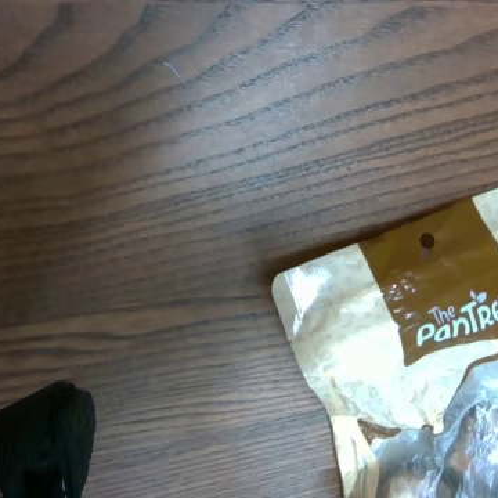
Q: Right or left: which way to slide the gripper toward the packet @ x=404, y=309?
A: Right.
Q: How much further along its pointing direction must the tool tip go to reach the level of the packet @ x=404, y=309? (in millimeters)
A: 91 millimeters.
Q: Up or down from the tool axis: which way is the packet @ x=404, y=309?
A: Down.
